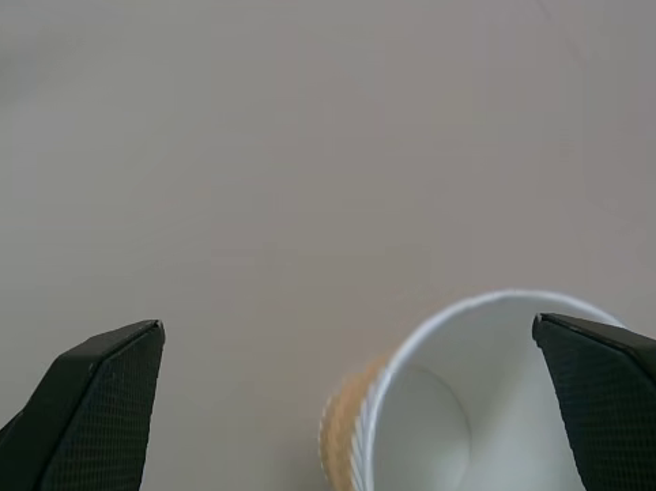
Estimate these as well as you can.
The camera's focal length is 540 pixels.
[request] distance from camera to the point at (323, 414)?
(1) 29.8 centimeters (2) 6.5 centimeters (3) 10.8 centimeters (4) 18.0 centimeters
[reply] 4
[request] Which is closer to the camera if you compare the point at (599, 331) and the point at (428, 450)?
(1) the point at (599, 331) (2) the point at (428, 450)
[reply] 1
[request] Which object lies further away from the lens, the point at (272, 490) or the point at (127, 337)?
(1) the point at (127, 337) (2) the point at (272, 490)
[reply] 2
[request] In three-dimensional space, how far apart are the point at (327, 399) and the point at (599, 331)?
(1) 22.0 centimeters (2) 15.5 centimeters (3) 10.9 centimeters
[reply] 3
[request] Find the depth of the point at (327, 399).
(1) 18.2 centimeters (2) 5.2 centimeters (3) 12.0 centimeters (4) 7.8 centimeters
[reply] 1
[request] depth of the point at (93, 449)
(1) 12.6 centimeters (2) 24.4 centimeters (3) 6.5 centimeters (4) 3.3 centimeters
[reply] 3
